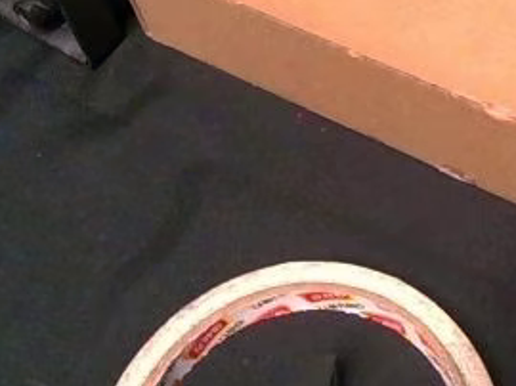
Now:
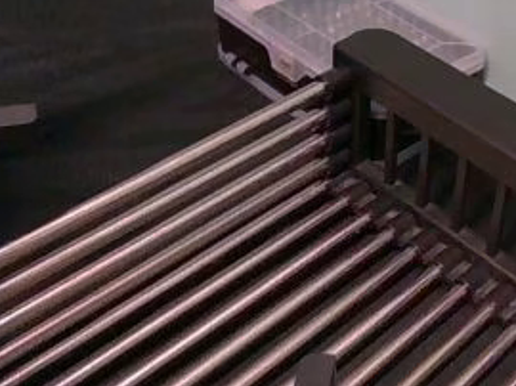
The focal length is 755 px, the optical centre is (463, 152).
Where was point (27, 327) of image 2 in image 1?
out of view
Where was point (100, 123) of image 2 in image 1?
out of view
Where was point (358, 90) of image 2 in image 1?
out of view
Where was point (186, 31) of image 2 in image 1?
out of view
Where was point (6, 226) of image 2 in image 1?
out of view
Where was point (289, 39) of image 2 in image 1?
out of view
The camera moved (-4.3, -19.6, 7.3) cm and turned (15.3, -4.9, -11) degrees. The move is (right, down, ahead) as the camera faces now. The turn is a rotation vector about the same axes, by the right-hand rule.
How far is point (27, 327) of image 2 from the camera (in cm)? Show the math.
Same point in image 1: out of view, so can't triangulate
Depth ≈ 28.9 cm
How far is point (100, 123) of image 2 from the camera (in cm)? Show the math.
Same point in image 1: out of view, so can't triangulate
Depth ≈ 43.9 cm
